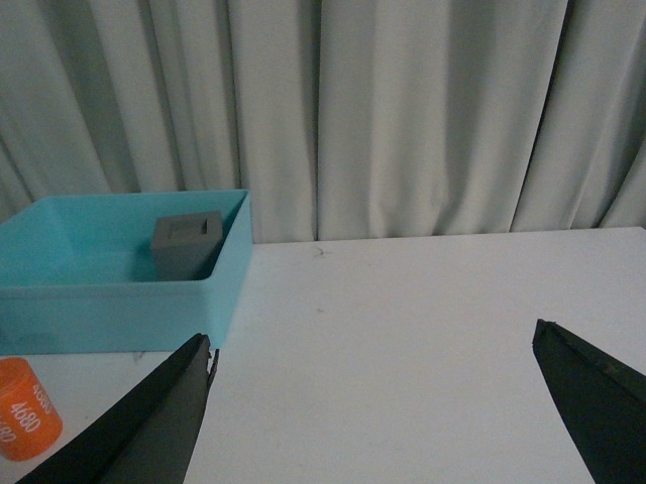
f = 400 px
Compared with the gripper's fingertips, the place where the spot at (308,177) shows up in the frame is higher.
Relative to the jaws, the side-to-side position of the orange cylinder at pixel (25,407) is 257 millimeters to the left.
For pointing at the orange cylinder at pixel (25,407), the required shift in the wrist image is down.
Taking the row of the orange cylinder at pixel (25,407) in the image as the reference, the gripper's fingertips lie above it.
